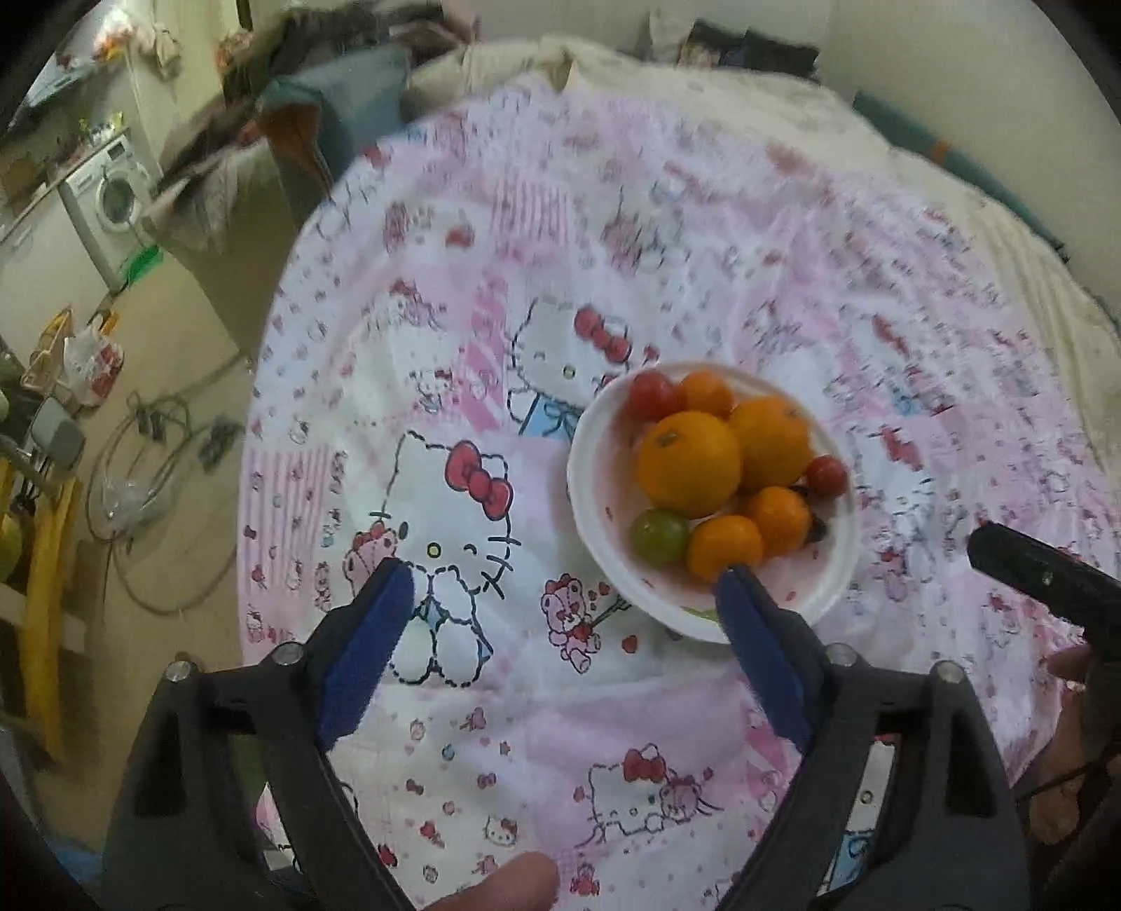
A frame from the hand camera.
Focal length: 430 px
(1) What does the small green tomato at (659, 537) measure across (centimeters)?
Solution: 3.4 centimeters.
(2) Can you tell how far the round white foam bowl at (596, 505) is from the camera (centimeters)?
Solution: 24.3 centimeters.
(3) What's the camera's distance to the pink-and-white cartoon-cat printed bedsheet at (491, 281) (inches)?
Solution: 13.3 inches.
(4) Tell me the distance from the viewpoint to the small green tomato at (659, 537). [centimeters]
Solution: 22.9 centimeters.
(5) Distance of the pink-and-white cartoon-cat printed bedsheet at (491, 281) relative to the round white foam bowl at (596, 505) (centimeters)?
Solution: 21.0 centimeters.
